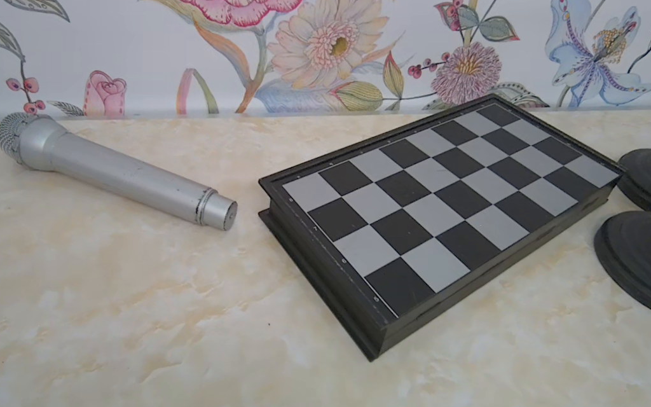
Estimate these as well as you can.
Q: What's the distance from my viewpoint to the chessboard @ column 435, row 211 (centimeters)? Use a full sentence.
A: The chessboard @ column 435, row 211 lies at roughly 35 centimeters from the camera.
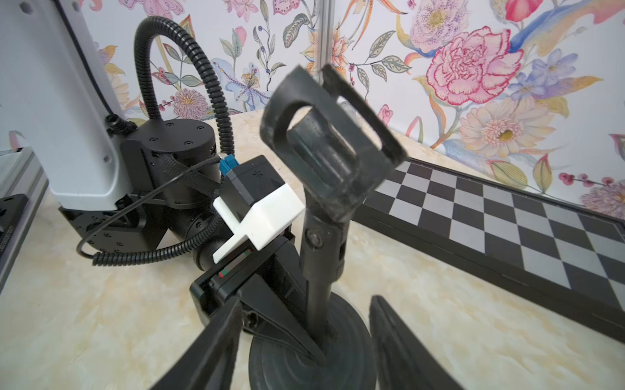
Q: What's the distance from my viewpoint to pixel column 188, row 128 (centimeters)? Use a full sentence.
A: Pixel column 188, row 128 lies at roughly 20 centimeters from the camera.
